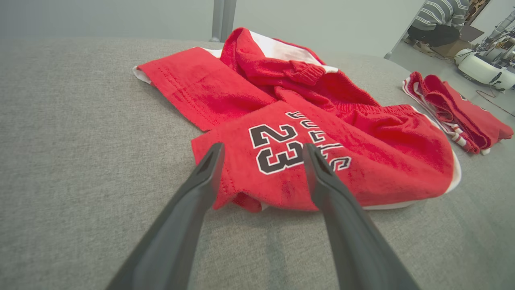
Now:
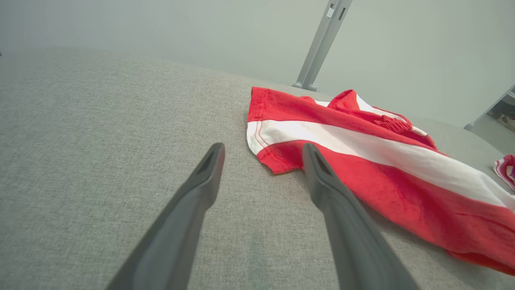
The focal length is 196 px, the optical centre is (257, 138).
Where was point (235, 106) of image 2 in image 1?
[93, 76]
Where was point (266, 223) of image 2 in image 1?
[127, 218]
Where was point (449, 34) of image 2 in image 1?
out of view
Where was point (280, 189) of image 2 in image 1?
[151, 169]
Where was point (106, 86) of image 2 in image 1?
out of view
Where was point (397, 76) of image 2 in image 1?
[314, 14]
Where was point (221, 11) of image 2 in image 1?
out of view
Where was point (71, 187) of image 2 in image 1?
out of view
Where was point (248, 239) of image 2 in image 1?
[97, 246]
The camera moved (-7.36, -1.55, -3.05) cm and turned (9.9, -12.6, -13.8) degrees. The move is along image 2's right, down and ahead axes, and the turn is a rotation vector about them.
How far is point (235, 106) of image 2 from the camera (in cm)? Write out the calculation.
In image 1: (93, 76)
Lens distortion: too large to triangulate
Depth by eye ≈ 26.0 cm
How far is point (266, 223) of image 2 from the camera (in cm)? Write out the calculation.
In image 1: (127, 218)
Lens distortion: small
Without the rotation = (127, 218) rotated by (-9.9, 12.6, 13.8) degrees = (157, 220)
Shift in x = 157 - 266 = -109 px
Pixels from centre = 157 - 257 = -100 px
Depth = (focal length × move right - pixels from centre × move ahead) / shift = (196 × (-7.36) - (-100) × (-3.05)) / (-109) = (-1442.56 - 305) / (-109) = -1747.56 / (-109) = 16.0 cm
